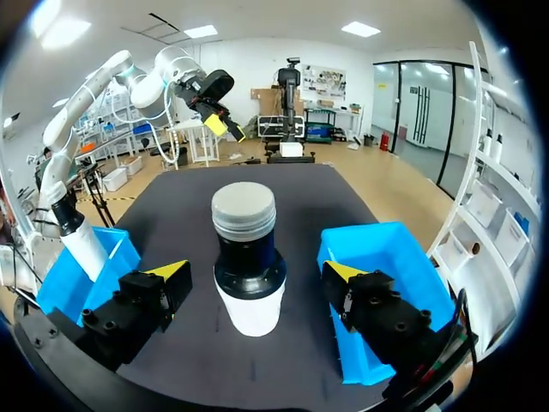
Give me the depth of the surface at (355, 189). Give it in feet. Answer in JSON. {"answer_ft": 6.6}
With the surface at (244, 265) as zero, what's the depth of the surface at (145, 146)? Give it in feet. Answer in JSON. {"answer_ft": 6.2}
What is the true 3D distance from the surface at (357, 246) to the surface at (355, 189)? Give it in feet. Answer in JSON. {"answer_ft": 6.5}
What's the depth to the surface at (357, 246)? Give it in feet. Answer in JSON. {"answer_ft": 0.9}
